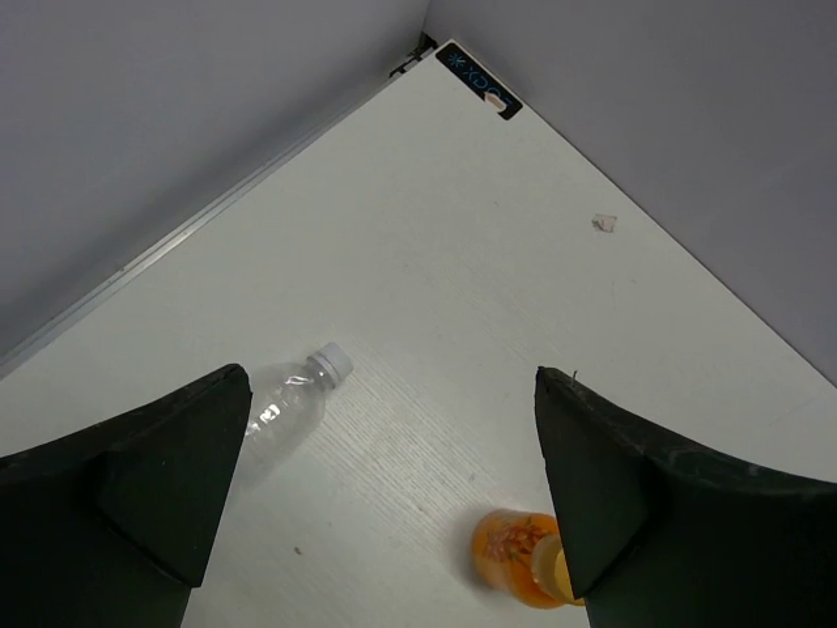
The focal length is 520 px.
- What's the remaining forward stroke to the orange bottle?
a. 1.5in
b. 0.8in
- b
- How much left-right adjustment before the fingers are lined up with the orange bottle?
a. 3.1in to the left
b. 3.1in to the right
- b
